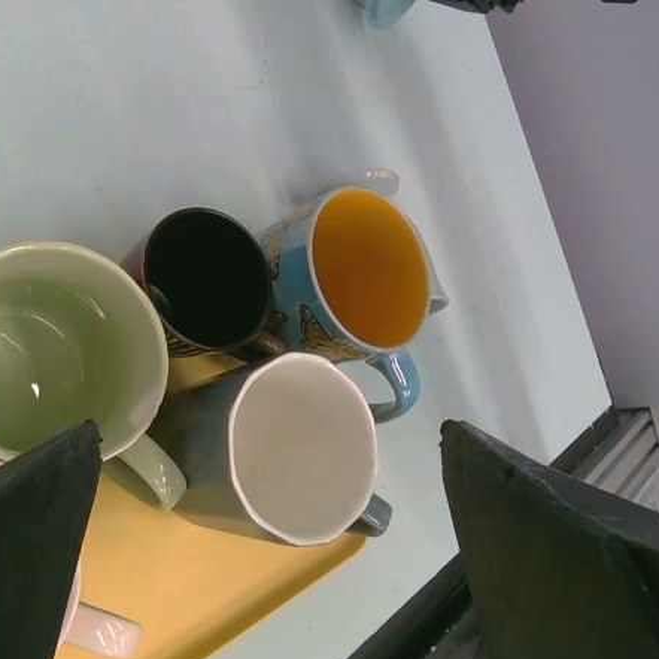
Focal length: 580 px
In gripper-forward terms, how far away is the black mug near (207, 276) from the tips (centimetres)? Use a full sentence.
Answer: In the pointing direction, the distance still to close between the jaws and the black mug near (207, 276) is 14.1 centimeters.
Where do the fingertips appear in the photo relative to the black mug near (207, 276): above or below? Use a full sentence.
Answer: The fingertips appear below the black mug near (207, 276) in the photo.
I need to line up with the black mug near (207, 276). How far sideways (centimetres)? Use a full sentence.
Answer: With respect to the gripper tips, the lateral displacement of the black mug near (207, 276) is 3.2 centimeters to the left.
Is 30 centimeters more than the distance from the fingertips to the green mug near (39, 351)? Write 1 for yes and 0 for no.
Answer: 1
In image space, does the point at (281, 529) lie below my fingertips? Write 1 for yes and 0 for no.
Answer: 1.
